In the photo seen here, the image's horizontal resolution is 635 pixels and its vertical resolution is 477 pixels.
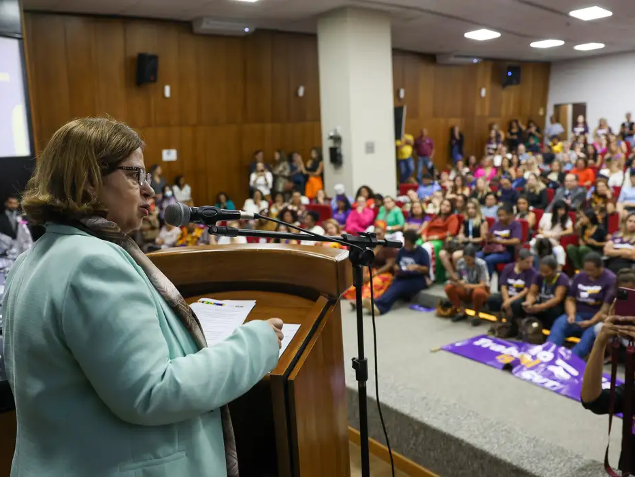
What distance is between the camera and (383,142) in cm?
922

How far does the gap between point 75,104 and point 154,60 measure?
129cm

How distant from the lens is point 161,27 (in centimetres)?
935

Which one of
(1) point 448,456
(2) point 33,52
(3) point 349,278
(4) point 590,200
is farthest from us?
(2) point 33,52

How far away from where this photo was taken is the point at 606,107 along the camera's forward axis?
564 inches

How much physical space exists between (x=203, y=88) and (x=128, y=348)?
31.6ft

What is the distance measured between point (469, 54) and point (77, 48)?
8456 mm

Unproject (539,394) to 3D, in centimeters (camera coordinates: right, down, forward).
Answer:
(132, 93, 359)

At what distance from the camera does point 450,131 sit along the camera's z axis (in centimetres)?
1393

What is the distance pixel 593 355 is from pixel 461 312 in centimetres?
337

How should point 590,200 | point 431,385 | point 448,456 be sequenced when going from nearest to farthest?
1. point 448,456
2. point 431,385
3. point 590,200

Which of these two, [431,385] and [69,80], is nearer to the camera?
[431,385]

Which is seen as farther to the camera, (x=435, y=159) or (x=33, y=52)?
(x=435, y=159)

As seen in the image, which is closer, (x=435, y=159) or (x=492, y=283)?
(x=492, y=283)

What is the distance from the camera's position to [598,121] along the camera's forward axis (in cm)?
1437

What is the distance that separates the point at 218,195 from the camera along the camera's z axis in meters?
9.72

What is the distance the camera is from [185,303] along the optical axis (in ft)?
3.36

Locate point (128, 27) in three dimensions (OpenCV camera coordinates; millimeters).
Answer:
(-2762, -3092, 9103)

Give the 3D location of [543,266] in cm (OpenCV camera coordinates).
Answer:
(173, 21, 459)

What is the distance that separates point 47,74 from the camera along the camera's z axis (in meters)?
8.63

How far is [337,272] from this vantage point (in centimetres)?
141

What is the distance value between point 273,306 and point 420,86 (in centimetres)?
1245

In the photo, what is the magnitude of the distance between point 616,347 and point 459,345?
2759mm
